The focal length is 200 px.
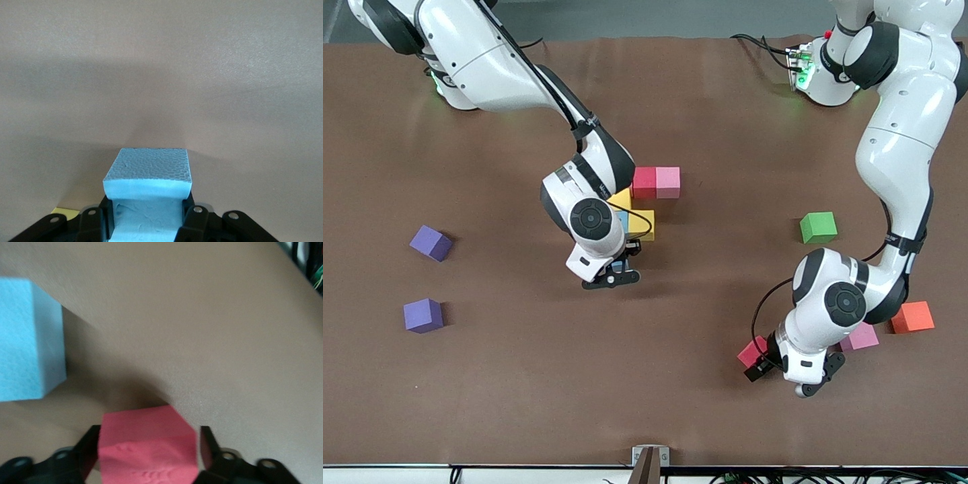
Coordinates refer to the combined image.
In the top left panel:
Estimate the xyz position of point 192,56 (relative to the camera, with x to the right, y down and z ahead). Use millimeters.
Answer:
(24, -53, 159)

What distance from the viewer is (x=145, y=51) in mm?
159

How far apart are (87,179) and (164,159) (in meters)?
0.087

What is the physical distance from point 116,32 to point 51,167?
141 mm

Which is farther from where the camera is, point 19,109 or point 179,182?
point 19,109

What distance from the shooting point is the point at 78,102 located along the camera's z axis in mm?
172

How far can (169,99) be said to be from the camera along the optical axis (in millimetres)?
168

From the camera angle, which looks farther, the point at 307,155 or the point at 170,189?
the point at 307,155

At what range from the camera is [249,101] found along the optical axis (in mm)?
167

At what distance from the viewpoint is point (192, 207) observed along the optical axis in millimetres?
118

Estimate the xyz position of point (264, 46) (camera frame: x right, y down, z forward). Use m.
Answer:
(0.081, -0.060, 0.155)

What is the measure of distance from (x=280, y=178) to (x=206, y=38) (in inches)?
5.80

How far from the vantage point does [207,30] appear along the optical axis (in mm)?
153

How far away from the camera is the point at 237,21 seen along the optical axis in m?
0.151

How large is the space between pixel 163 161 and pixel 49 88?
11.9 centimetres

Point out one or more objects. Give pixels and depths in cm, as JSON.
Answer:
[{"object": "light blue block", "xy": [147, 169], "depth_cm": 13.8}]

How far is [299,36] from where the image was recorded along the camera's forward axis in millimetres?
152

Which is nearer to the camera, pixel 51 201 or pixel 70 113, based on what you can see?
pixel 70 113
